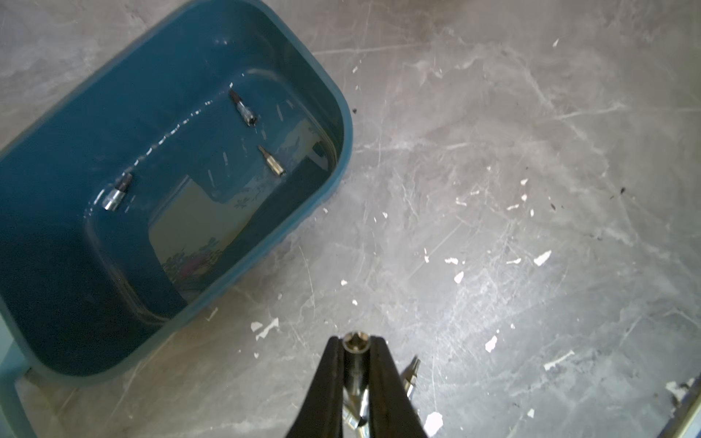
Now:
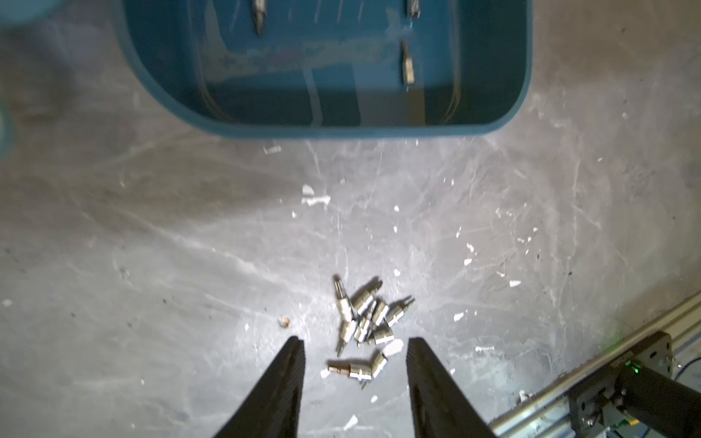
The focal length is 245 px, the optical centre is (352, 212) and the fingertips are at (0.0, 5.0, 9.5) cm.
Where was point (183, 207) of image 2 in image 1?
[174, 407]
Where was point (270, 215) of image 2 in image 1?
[238, 369]
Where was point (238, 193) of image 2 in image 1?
[206, 368]
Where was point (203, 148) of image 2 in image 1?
[166, 351]
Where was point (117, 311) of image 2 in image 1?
out of view
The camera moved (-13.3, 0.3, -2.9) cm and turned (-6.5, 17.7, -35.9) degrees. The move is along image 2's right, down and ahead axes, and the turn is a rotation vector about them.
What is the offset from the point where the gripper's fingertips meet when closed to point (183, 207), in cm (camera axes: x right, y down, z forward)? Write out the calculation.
Same point in image 1: (174, 407)
Lens distortion: small
With the camera's turn undone = (174, 407) rotated by (6.5, -17.7, 35.9) degrees = (-79, 225)
Disparity in x = -79 − 183 = -262 px
Pixels from centre = -79 − 352 = -431 px
Depth = (focal length × move right − pixels from centre × move ahead) / disparity = (245 × (-13.3) − (-431) × (-2.9)) / (-262) = (-3258.5 − 1249.9) / (-262) = -4508.4 / (-262) = 17.2 cm
Right of the camera = (x − centre x) × depth / focal length = (183 − 352) × 17.2 / 245 = -11.9 cm
Down from the camera = (y − centre y) × depth / focal length = (207 − 212) × 17.2 / 245 = -0.4 cm
Offset = (right, down, depth) − fingertips = (-11.9, -0.4, 17.2) − (0.0, 5.0, 9.5) = (-11.9, -5.4, 7.7) cm
Between the fingers? no
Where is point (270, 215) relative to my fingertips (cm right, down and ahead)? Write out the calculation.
Same point in image 1: (238, 369)
Lens distortion: small
With the camera's turn undone = (238, 369) rotated by (6.5, -17.7, 35.9) degrees = (53, 230)
Disparity in x = 53 − 270 = -217 px
Pixels from centre = 53 − 352 = -299 px
Depth = (focal length × move right − pixels from centre × move ahead) / disparity = (245 × (-13.3) − (-299) × (-2.9)) / (-217) = (-3258.5 − 867.1) / (-217) = -4125.6 / (-217) = 19.0 cm
Right of the camera = (x − centre x) × depth / focal length = (270 − 352) × 19.0 / 245 = -6.4 cm
Down from the camera = (y − centre y) × depth / focal length = (215 − 212) × 19.0 / 245 = 0.2 cm
Offset = (right, down, depth) − fingertips = (-6.4, 0.2, 19.0) − (0.0, 5.0, 9.5) = (-6.4, -4.8, 9.5) cm
Between the fingers? no
